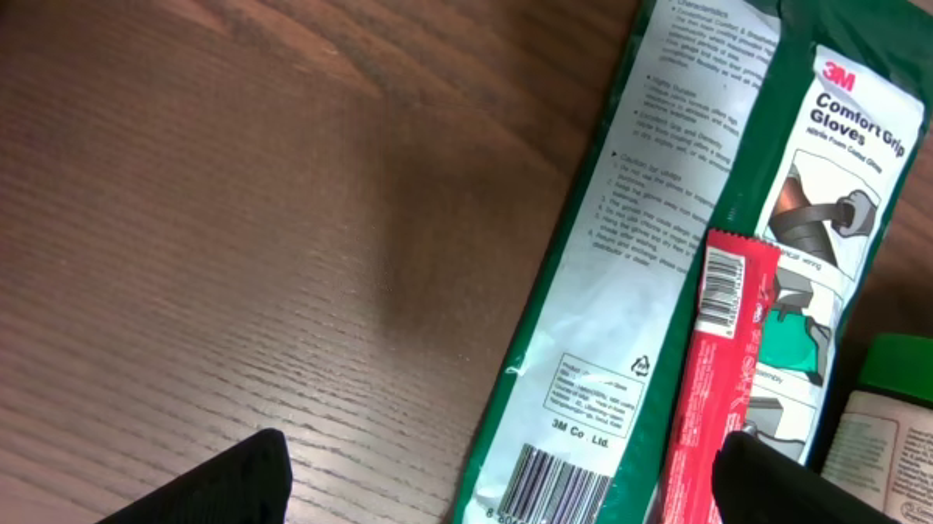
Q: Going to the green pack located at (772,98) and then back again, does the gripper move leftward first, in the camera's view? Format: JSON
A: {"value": "no"}
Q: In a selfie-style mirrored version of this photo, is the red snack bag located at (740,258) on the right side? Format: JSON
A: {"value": "no"}
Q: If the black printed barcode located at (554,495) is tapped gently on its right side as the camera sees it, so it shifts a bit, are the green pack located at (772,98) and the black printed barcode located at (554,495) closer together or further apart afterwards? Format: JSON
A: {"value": "further apart"}
